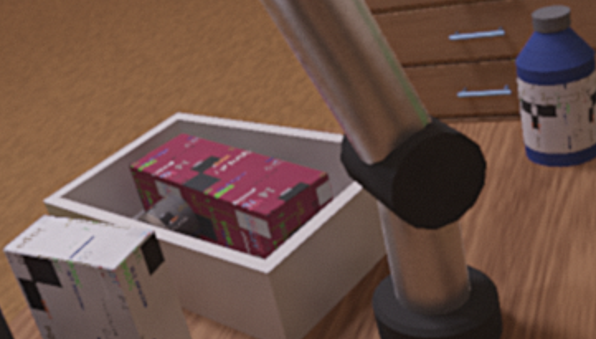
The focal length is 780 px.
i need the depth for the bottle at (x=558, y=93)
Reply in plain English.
The bottle at (x=558, y=93) lies at roughly 28.8 inches from the camera.
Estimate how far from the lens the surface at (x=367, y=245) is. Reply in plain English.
The range from the camera to the surface at (x=367, y=245) is 26.6 inches.
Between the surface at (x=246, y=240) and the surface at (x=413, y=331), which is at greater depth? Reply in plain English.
Looking at the surface at (x=246, y=240) and the surface at (x=413, y=331), the one further back is the surface at (x=246, y=240).
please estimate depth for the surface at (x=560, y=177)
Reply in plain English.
The distance between the lens and the surface at (x=560, y=177) is 29.7 inches.
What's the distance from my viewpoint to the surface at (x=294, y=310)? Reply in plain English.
The surface at (x=294, y=310) sits 24.0 inches from the camera.
